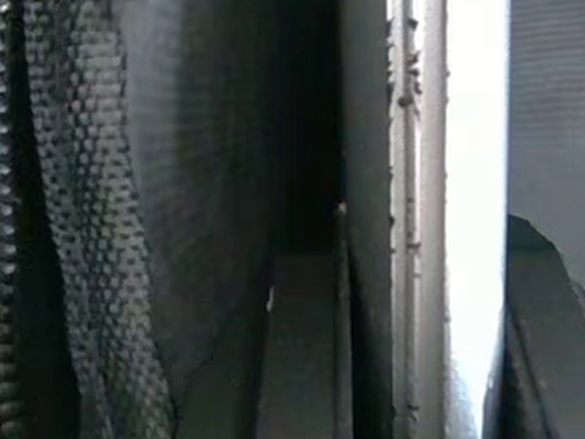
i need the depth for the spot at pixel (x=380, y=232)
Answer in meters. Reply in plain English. The scene depth at the spot at pixel (x=380, y=232) is 0.065 meters.
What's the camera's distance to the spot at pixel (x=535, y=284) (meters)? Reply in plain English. The estimated depth of the spot at pixel (x=535, y=284) from the camera is 0.070 meters.
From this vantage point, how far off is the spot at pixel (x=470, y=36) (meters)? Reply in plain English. Relative to the camera, the spot at pixel (x=470, y=36) sits at a depth of 0.058 meters.
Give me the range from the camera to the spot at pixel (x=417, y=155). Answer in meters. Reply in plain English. The distance from the camera to the spot at pixel (x=417, y=155) is 0.060 meters.
